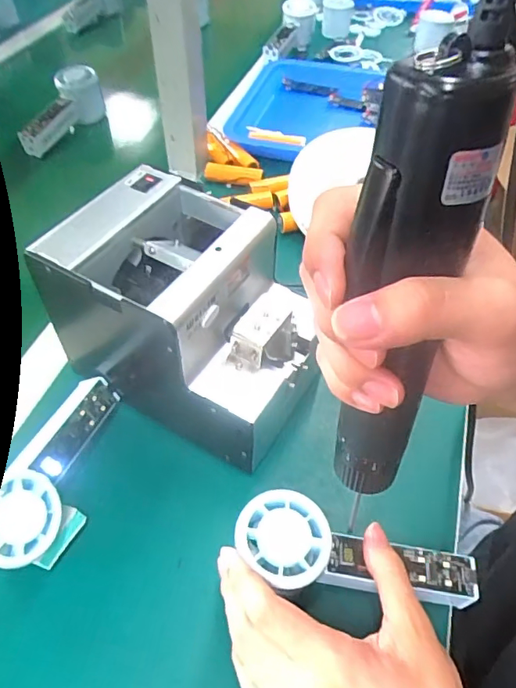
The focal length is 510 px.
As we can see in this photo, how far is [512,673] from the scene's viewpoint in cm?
31.8

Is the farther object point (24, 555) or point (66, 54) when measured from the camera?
point (66, 54)

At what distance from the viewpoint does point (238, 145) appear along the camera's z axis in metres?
0.657

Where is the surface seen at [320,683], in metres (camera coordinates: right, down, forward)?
(0.031, 0.169, 0.253)

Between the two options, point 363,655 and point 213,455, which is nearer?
point 363,655

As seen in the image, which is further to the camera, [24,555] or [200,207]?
[200,207]

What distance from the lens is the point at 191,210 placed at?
39.8 cm

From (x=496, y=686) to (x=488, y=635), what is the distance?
0.031 m

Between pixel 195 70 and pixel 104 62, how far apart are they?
1.898ft

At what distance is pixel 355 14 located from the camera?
3.173 feet

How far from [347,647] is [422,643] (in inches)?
1.74

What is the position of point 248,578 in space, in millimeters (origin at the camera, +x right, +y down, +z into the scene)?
(-5, 130, 282)

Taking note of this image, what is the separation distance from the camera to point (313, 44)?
0.890 meters

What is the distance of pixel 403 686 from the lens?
25.2 cm

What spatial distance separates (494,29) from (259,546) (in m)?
0.273

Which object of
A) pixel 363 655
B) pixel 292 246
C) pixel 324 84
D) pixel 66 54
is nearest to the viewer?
pixel 363 655

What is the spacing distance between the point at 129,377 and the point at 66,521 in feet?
0.385

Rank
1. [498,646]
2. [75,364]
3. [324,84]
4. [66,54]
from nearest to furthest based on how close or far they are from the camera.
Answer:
[498,646]
[75,364]
[324,84]
[66,54]

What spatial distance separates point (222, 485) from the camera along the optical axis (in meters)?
0.389

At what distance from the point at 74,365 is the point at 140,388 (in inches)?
2.72

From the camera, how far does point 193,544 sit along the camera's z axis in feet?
1.208

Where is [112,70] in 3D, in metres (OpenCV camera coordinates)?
(-0.313, -0.590, 1.095)

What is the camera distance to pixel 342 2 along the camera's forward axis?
0.912m
